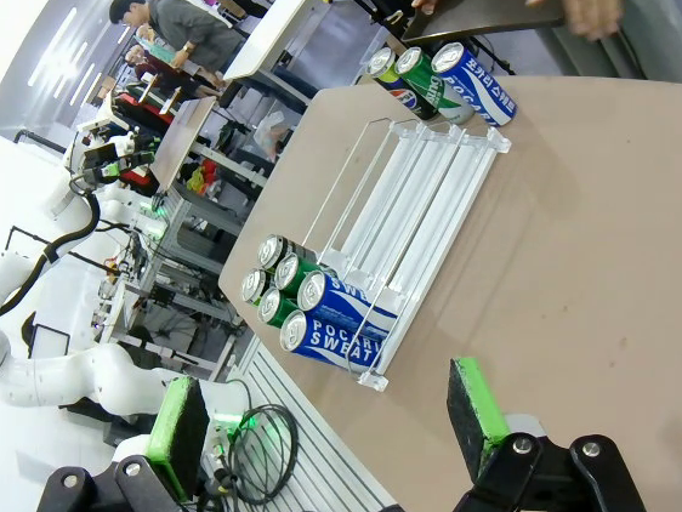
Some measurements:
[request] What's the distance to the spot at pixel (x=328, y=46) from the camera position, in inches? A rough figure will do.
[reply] Approximately 153 in.
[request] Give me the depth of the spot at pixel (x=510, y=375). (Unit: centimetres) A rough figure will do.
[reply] Approximately 44 cm.
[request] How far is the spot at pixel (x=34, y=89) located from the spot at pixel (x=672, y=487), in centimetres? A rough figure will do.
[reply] Approximately 556 cm.
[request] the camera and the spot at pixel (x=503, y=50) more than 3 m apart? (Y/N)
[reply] N.
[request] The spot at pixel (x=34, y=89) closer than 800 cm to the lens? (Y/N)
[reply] Y.
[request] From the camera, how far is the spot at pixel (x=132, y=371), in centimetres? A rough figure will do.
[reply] Approximately 88 cm.
